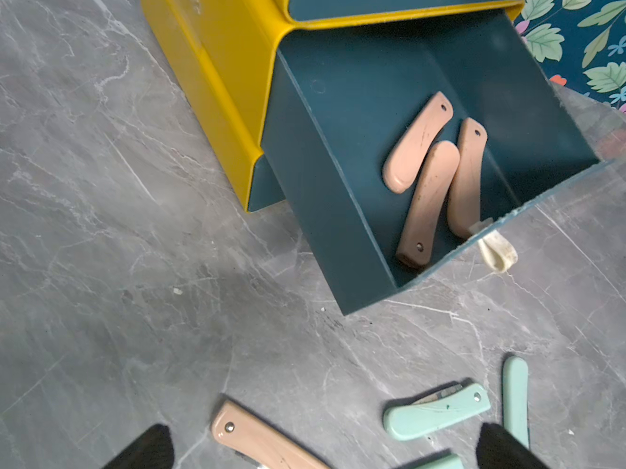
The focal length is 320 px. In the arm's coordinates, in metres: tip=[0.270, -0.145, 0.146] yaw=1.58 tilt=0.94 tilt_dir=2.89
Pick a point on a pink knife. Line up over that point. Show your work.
Pink knife: pixel (281, 457)
Spot straight below the gripper: (264, 426)
Gap right in the image: about 0.012 m
Gap up in the image: about -0.017 m
Image right, in the arm's axes = (cos(yaw), sin(yaw)) = (cos(1.58), sin(1.58)) = (-0.009, 1.000)
Image up, in the arm's axes = (-sin(yaw), cos(yaw)) = (-1.000, -0.009)
Move = gap right * image right + gap up * image up = 0.012 * (-0.009, 1.000) + (-0.017) * (-1.000, -0.009) = (0.017, 0.012) m
Goal = tip + move = (0.270, -0.145) + (0.017, 0.012) = (0.287, -0.133) m
Length of the move = sqrt(0.017^2 + 0.012^2) = 0.021 m
Lined up before the move (within 0.02 m)? 0.021 >= 0.02, so no
